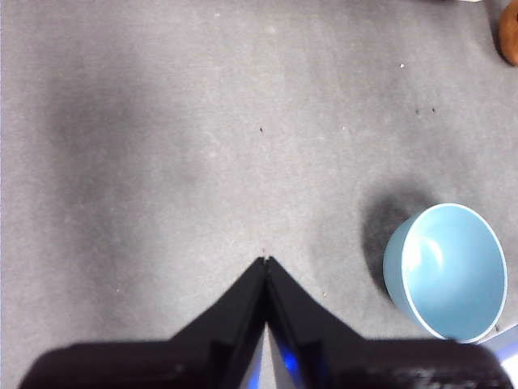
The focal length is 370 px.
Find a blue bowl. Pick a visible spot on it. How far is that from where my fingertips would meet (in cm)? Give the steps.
Where the fingertips would meet: pixel (268, 283), depth ≈ 12.3 cm
Blue bowl: pixel (445, 271), depth ≈ 36.6 cm
Ahead = object depth - fingertip depth = 36.6 - 12.3 = 24.3 cm
Right of the fingertips ≈ 17.8 cm
Down from the fingertips ≈ 4.7 cm
Straight-line distance = √(ahead² + right² + down²) = √(24.3² + 17.8² + 4.7²) = 30.5 cm
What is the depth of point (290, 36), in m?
0.369
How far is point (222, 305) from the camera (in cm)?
9.4
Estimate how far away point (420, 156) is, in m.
0.398
